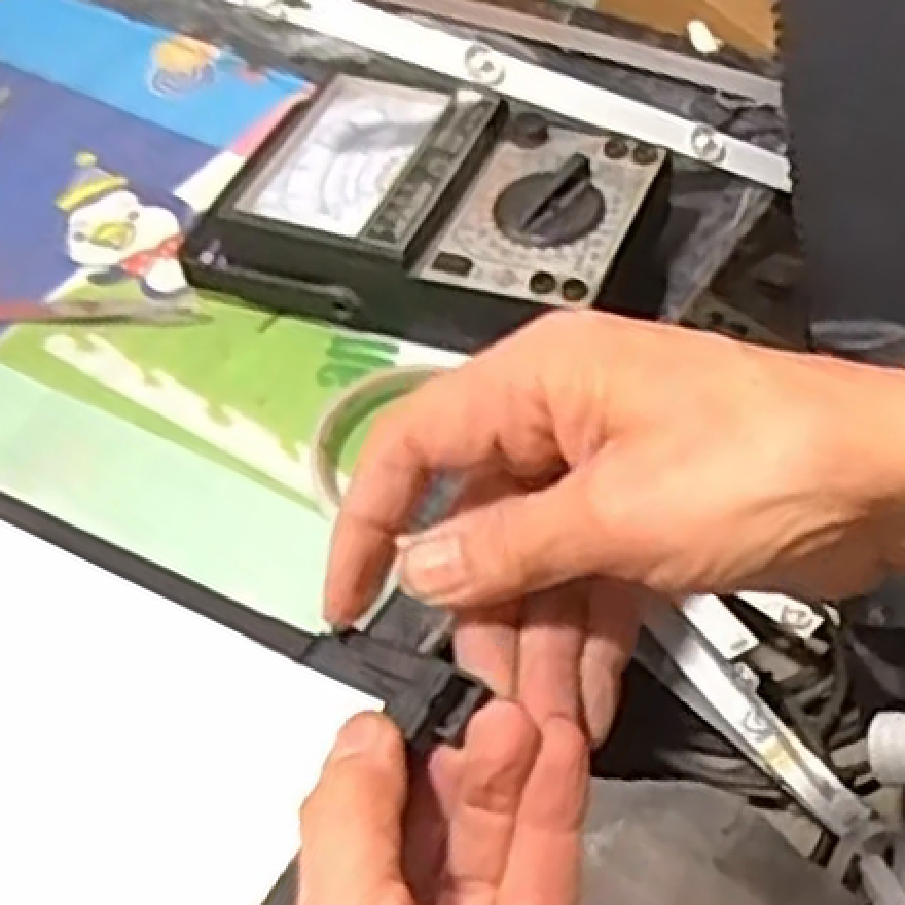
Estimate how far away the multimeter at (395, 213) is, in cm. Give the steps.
Edges: (213, 200), (662, 302)
Actual size ≈ 19.6 cm
Size in the image = √((662 − 213)² + (302 − 200)²) = 460 px
Focal length ≈ 1340 px
Distance from the camera = focal length × actual size ÷ size in the image = 1340 × 19.6 ÷ 460 = 57.1 cm
